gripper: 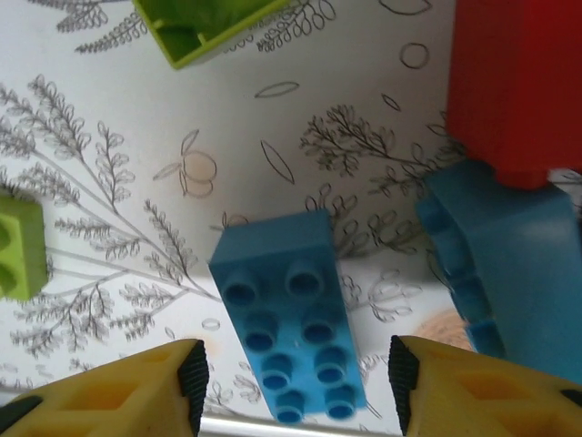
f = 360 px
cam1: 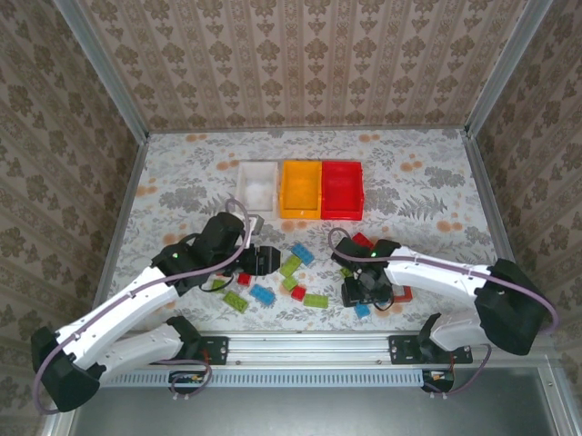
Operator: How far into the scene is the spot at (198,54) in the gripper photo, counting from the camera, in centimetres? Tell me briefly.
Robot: It's 7 centimeters away.
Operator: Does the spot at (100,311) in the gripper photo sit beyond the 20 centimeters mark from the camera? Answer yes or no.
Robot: no
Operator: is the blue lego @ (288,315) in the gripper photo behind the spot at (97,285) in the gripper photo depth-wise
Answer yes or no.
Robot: no
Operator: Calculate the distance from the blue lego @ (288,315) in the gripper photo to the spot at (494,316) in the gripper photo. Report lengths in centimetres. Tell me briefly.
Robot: That's roughly 5 centimeters.
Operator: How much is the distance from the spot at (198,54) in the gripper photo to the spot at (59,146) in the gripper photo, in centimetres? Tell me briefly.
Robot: Just about 6 centimeters.
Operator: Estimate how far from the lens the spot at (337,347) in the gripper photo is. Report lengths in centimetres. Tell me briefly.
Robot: I'd say 10 centimeters.
